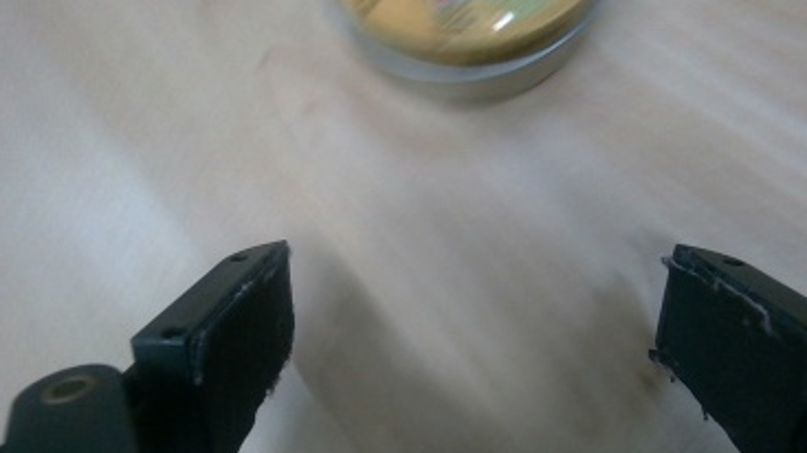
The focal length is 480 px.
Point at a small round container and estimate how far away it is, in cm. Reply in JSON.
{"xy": [471, 42], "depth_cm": 10.5}
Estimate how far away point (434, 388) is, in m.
0.103
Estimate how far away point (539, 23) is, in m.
0.104
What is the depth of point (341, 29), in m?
0.131
